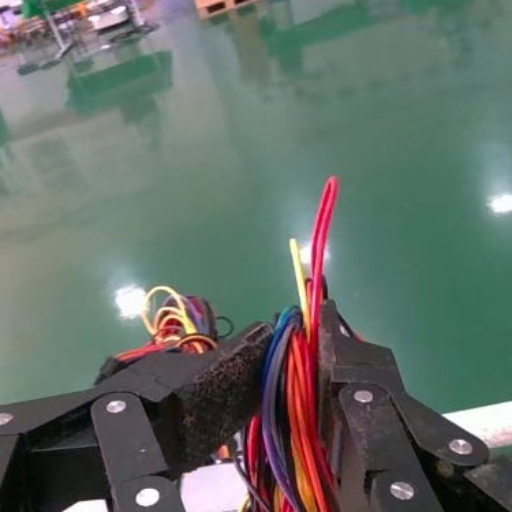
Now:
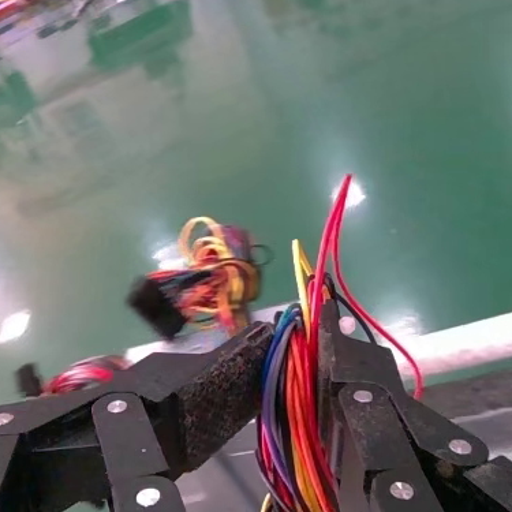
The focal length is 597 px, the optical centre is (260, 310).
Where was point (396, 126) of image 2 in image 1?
[364, 192]
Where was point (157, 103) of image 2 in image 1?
[132, 149]
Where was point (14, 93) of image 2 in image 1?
out of view
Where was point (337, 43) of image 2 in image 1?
[312, 107]
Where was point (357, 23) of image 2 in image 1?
[331, 91]
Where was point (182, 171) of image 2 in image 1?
[151, 218]
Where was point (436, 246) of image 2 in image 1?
[397, 312]
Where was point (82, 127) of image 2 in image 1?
[54, 166]
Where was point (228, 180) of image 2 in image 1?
[197, 231]
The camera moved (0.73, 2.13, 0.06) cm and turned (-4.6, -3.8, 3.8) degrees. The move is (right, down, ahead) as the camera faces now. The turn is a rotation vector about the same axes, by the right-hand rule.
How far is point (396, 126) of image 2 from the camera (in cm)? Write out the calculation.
In image 1: (364, 192)
Lens distortion: small
Without the rotation = (364, 192) rotated by (4.6, 3.8, -3.8) degrees = (398, 131)
Disparity in y = 131 - 126 = 5 px, too small to triangulate
Depth ≈ 245.1 cm
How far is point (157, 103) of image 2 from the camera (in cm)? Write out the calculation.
In image 1: (132, 149)
Lens distortion: small
Without the rotation = (132, 149) rotated by (4.6, 3.8, -3.8) degrees = (158, 107)
Disparity in y = 107 - 103 = 4 px, too small to triangulate
Depth ≈ 365.2 cm
